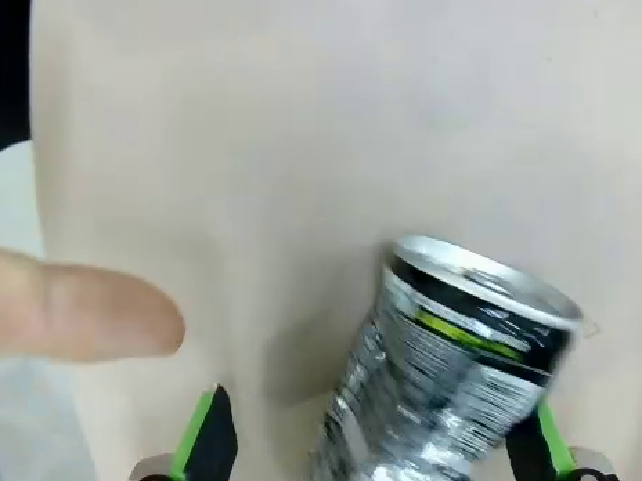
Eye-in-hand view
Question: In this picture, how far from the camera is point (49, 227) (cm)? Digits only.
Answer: 15.4

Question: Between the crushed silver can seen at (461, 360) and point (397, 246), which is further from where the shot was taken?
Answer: point (397, 246)

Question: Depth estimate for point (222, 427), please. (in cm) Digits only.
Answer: 12.9

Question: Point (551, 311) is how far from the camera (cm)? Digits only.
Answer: 10.8

